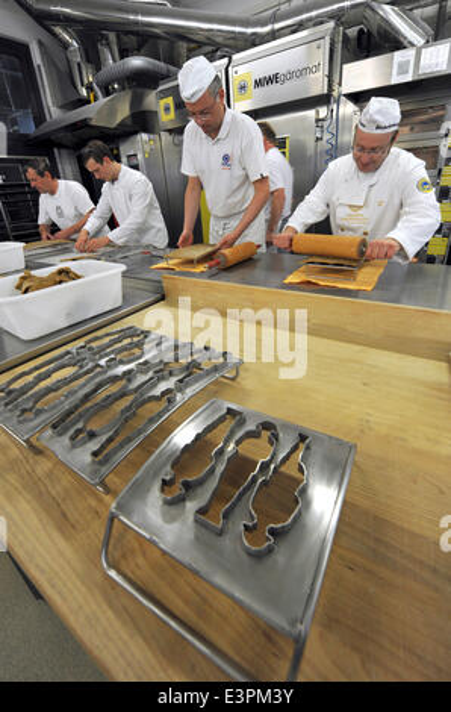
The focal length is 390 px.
Q1. Could a parallel gripper set to 80 centimetres close around the cookie cutter at pixel (x=226, y=540)?
A1. yes

Q2. Find the distance between the white chef hat at pixel (x=195, y=78) and the camera. A rough figure will do. Say it as you would aloud.
A2. one hundred sixty centimetres

Q3. Is the breadth of the man rolling dough at pixel (x=221, y=161) smaller than 20 centimetres?
A3. no

